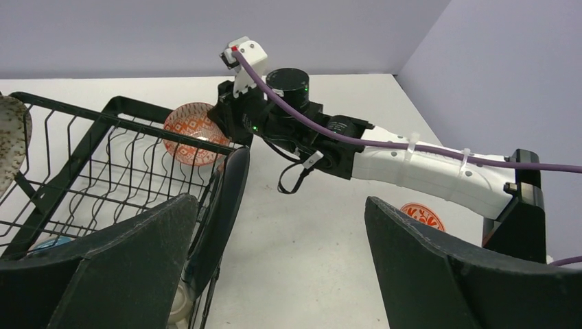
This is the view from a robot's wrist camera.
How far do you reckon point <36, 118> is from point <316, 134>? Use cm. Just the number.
56.6
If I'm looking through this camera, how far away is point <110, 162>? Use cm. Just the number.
54.7
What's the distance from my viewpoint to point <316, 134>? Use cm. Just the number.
39.2
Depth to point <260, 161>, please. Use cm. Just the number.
67.3
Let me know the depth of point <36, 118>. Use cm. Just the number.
57.5
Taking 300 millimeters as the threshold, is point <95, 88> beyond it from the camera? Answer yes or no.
yes
